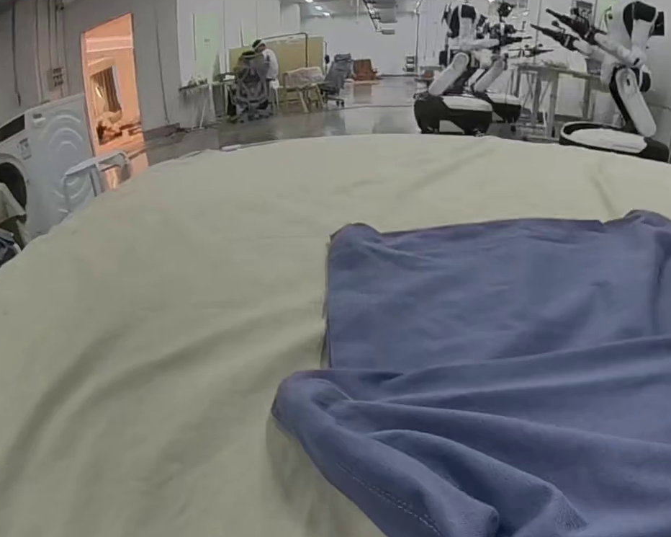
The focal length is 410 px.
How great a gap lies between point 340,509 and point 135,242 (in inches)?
17.35

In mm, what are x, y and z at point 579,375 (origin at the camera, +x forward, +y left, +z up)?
(169, -118, -50)

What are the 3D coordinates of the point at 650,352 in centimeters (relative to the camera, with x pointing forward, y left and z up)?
(17.5, -17.1, -3.9)

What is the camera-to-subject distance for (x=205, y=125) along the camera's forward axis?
6.912 m

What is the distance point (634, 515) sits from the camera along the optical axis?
3.91 inches

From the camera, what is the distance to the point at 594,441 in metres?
0.128

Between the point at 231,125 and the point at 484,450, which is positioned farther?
the point at 231,125

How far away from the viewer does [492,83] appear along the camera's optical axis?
4866 mm

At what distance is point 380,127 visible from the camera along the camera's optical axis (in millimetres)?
4668

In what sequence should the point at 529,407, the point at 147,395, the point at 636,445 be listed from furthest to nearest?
the point at 147,395
the point at 529,407
the point at 636,445

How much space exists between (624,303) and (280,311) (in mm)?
235

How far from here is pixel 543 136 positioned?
11.997 ft

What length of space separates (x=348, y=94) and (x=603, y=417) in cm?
783.2

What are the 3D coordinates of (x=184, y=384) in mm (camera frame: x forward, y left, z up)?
(224, 89, -60)

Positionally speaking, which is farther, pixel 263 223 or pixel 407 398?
pixel 263 223

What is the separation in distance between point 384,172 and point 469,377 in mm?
471

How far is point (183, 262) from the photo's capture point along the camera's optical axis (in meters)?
0.388

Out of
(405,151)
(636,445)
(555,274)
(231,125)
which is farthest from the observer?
(231,125)

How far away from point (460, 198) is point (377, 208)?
0.102m

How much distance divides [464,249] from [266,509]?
9.97 inches

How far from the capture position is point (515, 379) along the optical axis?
0.176 metres

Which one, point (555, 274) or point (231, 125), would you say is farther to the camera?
point (231, 125)

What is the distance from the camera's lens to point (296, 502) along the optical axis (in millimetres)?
145
